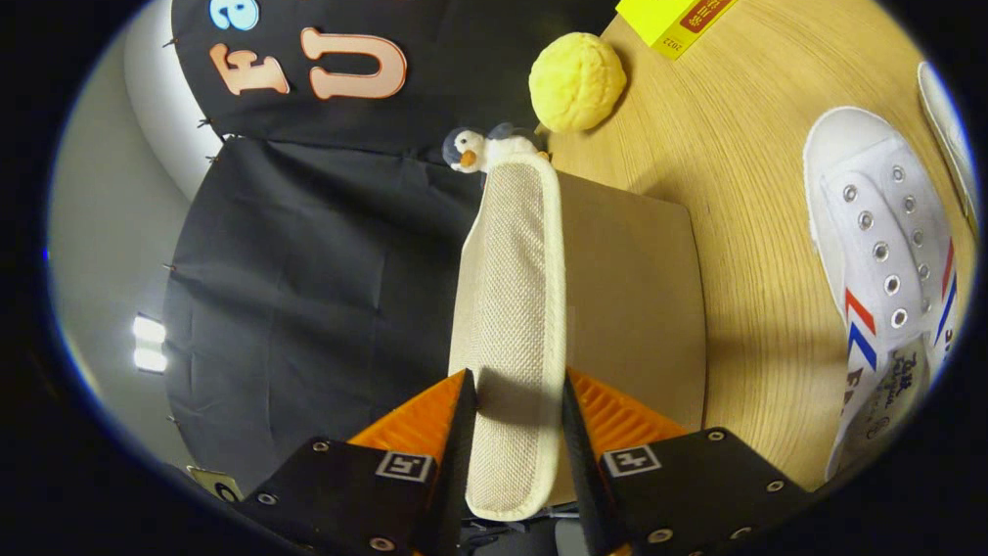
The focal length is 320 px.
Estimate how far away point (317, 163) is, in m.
1.015
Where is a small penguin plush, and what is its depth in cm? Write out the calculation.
Position in the image: (472, 151)
Endpoints: (442, 153), (535, 143)
Apparent size = √((535 − 442)² + (153 − 143)²) = 94 px
Real size ≈ 18.5 cm
Depth = focal length × real size / apparent size = 320 × 18.5 / 94 = 63.0 cm
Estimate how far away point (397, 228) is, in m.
1.079
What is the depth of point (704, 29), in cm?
23.0
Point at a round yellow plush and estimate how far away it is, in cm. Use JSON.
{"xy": [576, 79], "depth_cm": 36.0}
